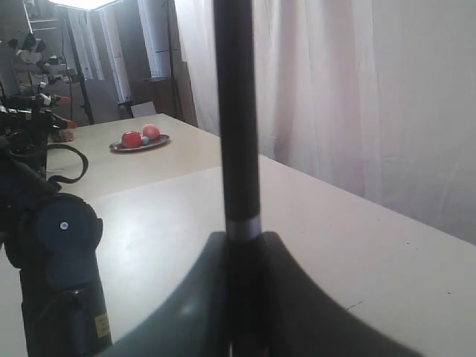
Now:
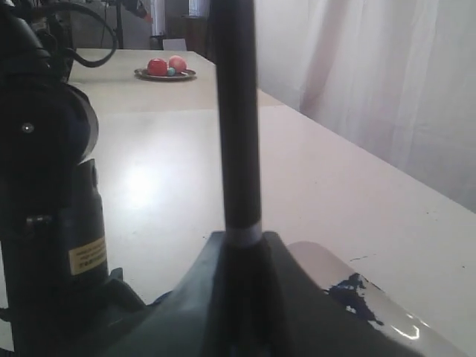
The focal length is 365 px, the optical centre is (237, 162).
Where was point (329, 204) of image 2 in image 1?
[319, 252]
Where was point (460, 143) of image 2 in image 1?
[422, 171]
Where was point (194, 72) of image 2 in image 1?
[168, 136]
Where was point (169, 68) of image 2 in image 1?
[142, 137]
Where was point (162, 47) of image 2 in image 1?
[132, 114]
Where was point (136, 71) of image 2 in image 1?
[111, 146]
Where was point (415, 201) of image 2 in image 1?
[395, 232]
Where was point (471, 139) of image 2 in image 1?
[431, 165]
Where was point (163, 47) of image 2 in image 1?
[132, 113]
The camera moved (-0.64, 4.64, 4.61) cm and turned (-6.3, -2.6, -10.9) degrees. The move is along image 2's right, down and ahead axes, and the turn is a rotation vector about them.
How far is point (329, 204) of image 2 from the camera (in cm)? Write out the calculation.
In image 1: (319, 252)
Lens distortion: small
Without the rotation = (319, 252) rotated by (6.3, 2.6, 10.9) degrees = (320, 226)
Disparity in y = 226 - 204 = 22 px
Pixels from centre = 226 - 162 = 64 px
Depth = (focal length * move down - pixels from centre * move ahead) / disparity = (365 * 4.64 - 64 * 4.61) / 22 = (1693.6 - 295.04) / 22 = 1398.56 / 22 = 63.6 cm
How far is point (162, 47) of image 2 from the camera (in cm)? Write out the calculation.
In image 1: (132, 114)
Lens distortion: small
Without the rotation = (132, 114) rotated by (6.3, 2.6, 10.9) degrees = (162, 56)
Disparity in y = 56 - 47 = 9 px, too small to triangulate
Depth by eye ~ 328.4 cm
